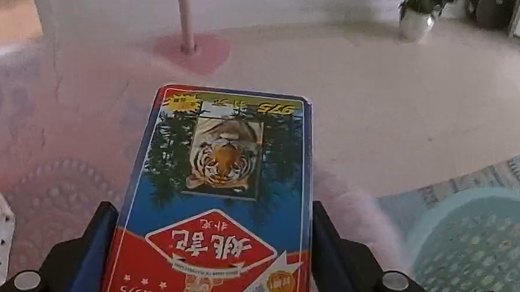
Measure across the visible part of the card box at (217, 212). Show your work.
Real span ≈ 5.7 cm
Opposite edges: (124, 202), (311, 222)
Apparent span = √((311 − 124)² + (222 − 202)²) = 188 px
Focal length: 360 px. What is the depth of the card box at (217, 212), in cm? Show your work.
Distance = focal length × real span / apparent span = 360 × 5.7 / 188 = 10.9 cm
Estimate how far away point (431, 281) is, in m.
0.357
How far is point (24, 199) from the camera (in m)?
0.206
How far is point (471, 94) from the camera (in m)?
1.372
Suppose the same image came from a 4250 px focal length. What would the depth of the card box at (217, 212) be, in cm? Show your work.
Distance = focal length × real span / apparent span = 4250 × 5.7 / 188 = 128.9 cm
